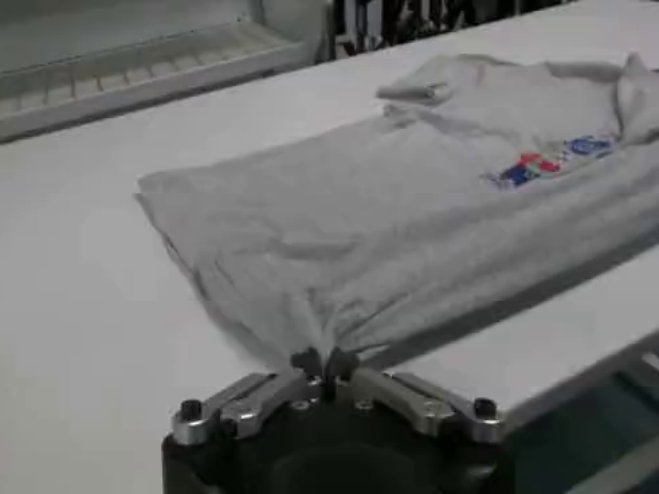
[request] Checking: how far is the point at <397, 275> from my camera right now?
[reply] Roughly 27.6 cm
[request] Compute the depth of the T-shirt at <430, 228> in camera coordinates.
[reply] Roughly 33.2 cm
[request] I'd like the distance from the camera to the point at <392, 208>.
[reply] Roughly 37.0 cm
